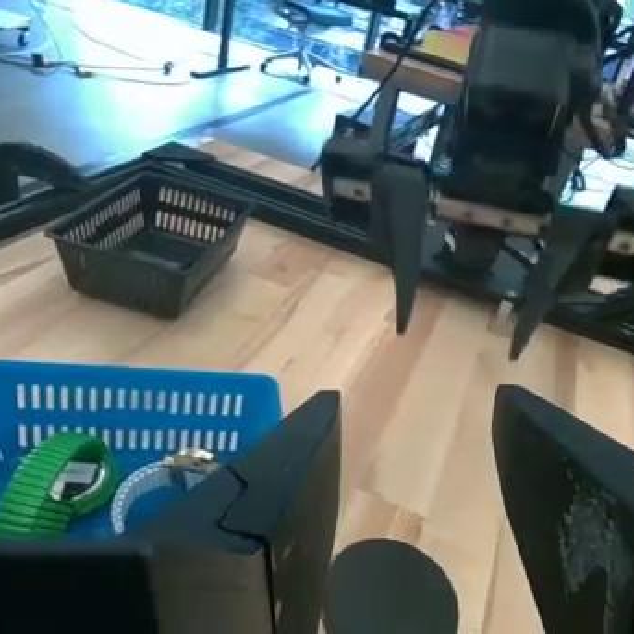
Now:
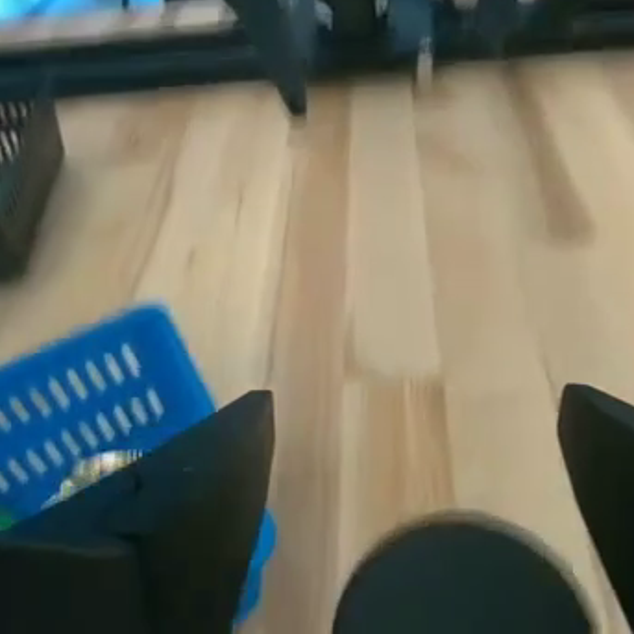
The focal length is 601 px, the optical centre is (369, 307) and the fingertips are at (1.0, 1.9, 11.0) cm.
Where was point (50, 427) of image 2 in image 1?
[165, 422]
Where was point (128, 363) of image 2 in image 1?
[235, 406]
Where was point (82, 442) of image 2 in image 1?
[178, 442]
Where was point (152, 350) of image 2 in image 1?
[254, 406]
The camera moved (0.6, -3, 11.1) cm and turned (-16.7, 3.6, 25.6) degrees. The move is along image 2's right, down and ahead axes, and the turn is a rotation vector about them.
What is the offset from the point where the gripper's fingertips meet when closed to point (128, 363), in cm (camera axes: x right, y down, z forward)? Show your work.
Same point in image 1: (235, 406)
Lens distortion: small
With the camera's turn undone = (235, 406) rotated by (16.7, -3.6, -25.6) degrees = (216, 292)
Parallax in x = 216 - 128 = 88 px
Pixels from centre = 216 - 369 = -153 px
Depth = (focal length * move right - pixels from centre * move ahead) / parallax = (601 * 0.6 - (-153) * 11.1) / 88 = (360.6 - (-1698.3)) / 88 = 2058.9 / 88 = 23.4 cm
Right of the camera = (x - centre x) * depth / focal length = (128 - 369) * 23.4 / 601 = -9.4 cm
Down from the camera = (y - centre y) * depth / focal length = (363 - 307) * 23.4 / 601 = 2.2 cm
From the fingertips = (right, down, depth) - fingertips = (-9.4, 2.2, 23.4) - (1.0, 1.9, 11.0) = (-10.4, 0.3, 12.4) cm
Between the fingers? no
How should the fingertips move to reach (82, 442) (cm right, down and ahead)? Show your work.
Same point in image 1: (178, 442)
Lens distortion: small
With the camera's turn undone = (178, 442) rotated by (16.7, -3.6, -25.6) degrees = (183, 347)
Parallax in x = 183 - 82 = 101 px
Pixels from centre = 183 - 369 = -186 px
Depth = (focal length * move right - pixels from centre * move ahead) / parallax = (601 * 0.6 - (-186) * 11.1) / 101 = (360.6 - (-2064.6)) / 101 = 2425.2 / 101 = 24.0 cm
Right of the camera ≈ -11.6 cm
Down from the camera ≈ 5.5 cm
From the fingertips = (right, down, depth) - fingertips = (-11.6, 5.5, 24.0) - (1.0, 1.9, 11.0) = (-12.6, 3.6, 13.0) cm
Between the fingers? no
